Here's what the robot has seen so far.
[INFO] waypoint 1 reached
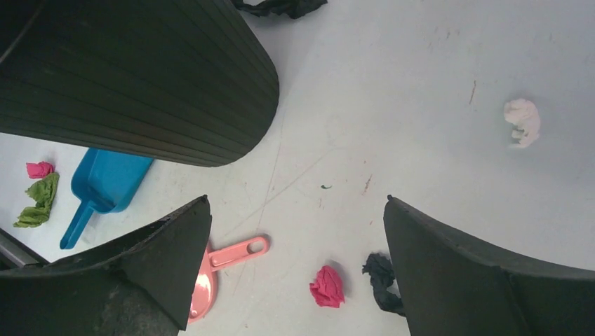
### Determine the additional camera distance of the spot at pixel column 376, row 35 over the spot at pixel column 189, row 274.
About 23.4 cm

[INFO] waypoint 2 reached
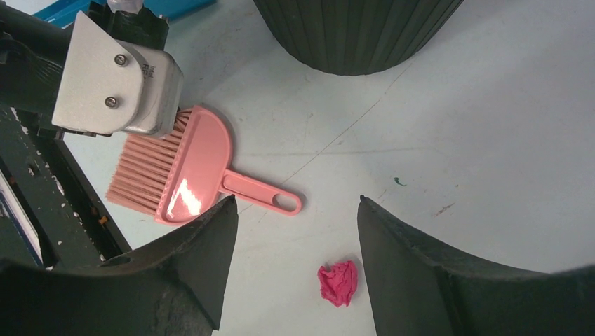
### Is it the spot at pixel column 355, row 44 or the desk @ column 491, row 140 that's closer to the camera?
The spot at pixel column 355, row 44

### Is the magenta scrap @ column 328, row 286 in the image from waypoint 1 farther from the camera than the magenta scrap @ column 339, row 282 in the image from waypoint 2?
Yes

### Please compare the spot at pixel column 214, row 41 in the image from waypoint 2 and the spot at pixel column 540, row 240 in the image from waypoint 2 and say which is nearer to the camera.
The spot at pixel column 540, row 240 in the image from waypoint 2

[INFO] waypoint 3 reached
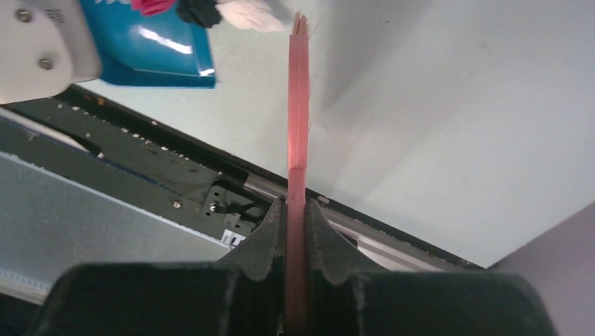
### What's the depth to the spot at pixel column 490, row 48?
About 23.7 cm

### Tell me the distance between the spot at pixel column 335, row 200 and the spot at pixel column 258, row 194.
About 9.3 cm

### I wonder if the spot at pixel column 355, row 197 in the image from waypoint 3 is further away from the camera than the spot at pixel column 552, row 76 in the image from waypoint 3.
Yes

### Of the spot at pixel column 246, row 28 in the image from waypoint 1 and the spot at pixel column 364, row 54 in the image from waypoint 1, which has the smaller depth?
The spot at pixel column 246, row 28 in the image from waypoint 1

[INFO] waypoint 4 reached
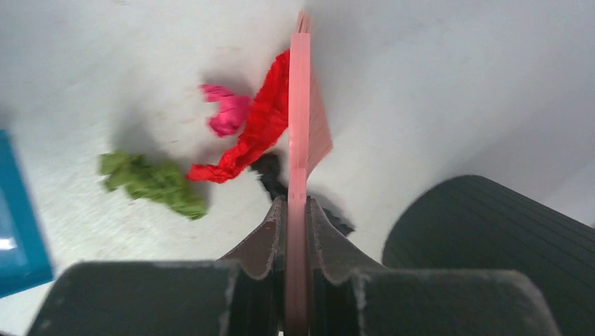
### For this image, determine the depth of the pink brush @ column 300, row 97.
About 14.3 cm

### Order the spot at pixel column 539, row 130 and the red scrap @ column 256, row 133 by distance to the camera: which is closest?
The red scrap @ column 256, row 133

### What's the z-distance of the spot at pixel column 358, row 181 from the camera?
About 30.5 cm

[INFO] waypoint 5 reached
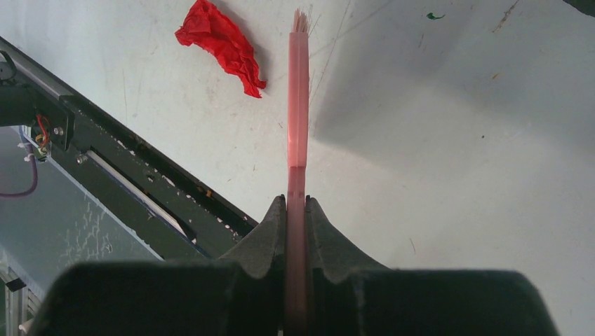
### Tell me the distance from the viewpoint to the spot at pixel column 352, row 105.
About 26.8 cm

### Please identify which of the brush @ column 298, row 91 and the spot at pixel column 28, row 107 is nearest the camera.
The brush @ column 298, row 91

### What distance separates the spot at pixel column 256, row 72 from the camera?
About 29.6 cm

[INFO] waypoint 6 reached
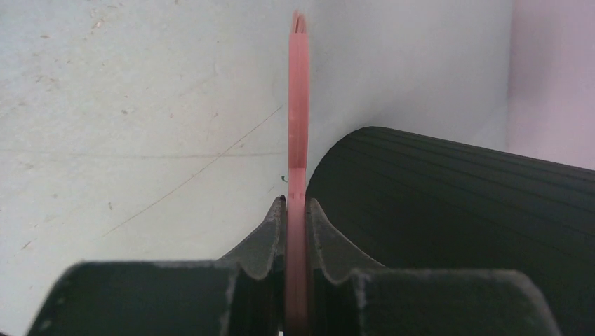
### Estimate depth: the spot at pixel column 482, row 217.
About 21.4 cm

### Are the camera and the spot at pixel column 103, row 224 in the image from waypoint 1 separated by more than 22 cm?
Yes

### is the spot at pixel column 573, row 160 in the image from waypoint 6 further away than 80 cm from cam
No

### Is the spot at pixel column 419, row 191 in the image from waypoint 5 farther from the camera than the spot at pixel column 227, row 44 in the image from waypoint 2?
No

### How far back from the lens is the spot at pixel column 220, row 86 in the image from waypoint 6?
About 25.3 cm

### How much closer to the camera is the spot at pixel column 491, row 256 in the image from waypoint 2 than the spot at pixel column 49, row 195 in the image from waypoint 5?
28.1 cm

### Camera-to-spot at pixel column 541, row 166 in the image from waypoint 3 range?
About 29.3 cm

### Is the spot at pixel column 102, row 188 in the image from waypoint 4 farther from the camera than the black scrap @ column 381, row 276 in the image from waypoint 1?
No

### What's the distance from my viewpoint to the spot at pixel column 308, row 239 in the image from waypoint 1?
About 33.7 cm

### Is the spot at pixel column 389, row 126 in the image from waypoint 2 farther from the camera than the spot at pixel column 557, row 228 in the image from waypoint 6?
Yes

